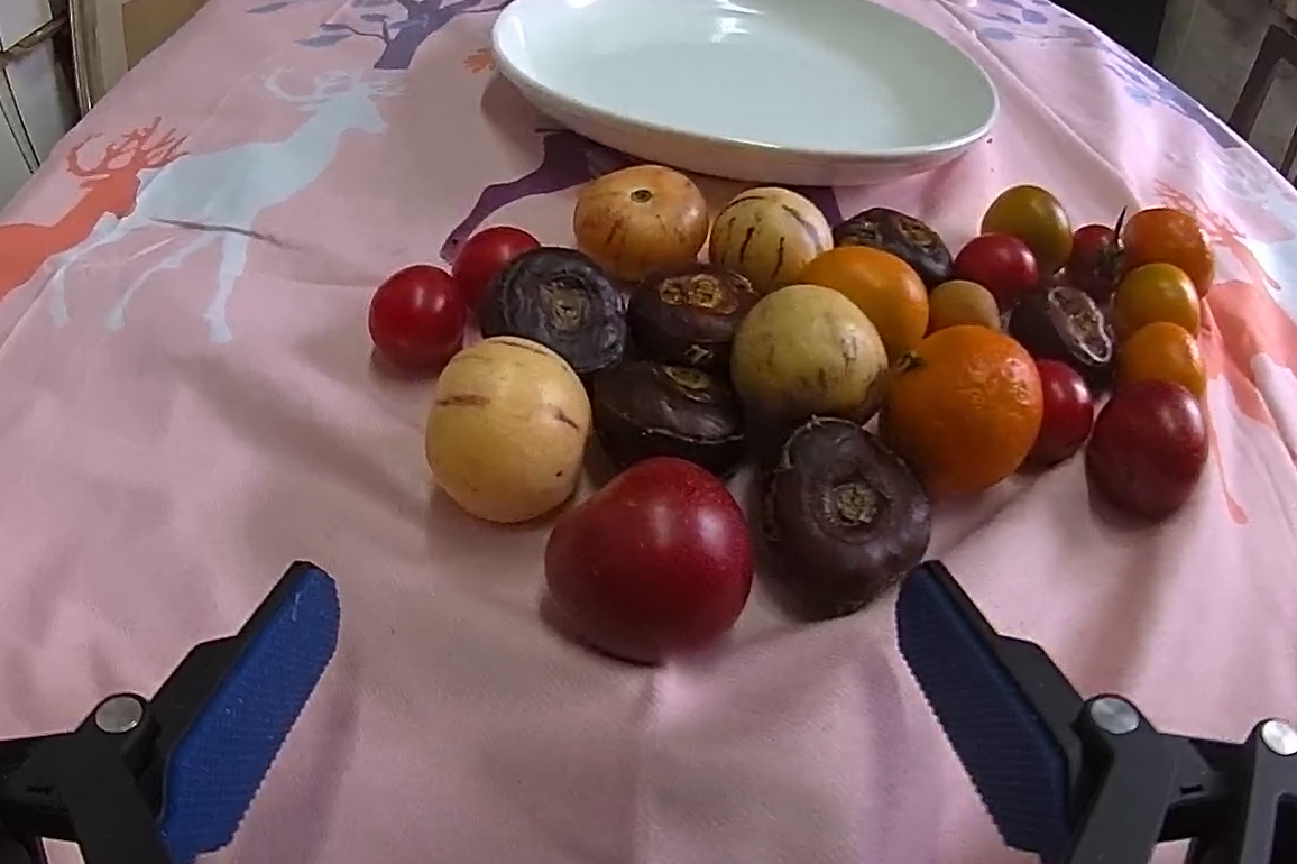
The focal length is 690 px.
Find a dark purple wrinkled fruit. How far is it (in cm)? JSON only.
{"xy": [846, 518], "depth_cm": 14.3}
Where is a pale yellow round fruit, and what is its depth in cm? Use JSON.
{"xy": [808, 351], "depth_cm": 15.4}
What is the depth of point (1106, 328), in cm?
19.1
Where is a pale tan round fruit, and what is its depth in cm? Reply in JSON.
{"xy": [509, 422], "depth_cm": 14.0}
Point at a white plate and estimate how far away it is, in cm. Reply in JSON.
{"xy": [721, 72], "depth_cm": 34.0}
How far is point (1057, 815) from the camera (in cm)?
5.3
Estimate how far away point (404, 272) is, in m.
0.191
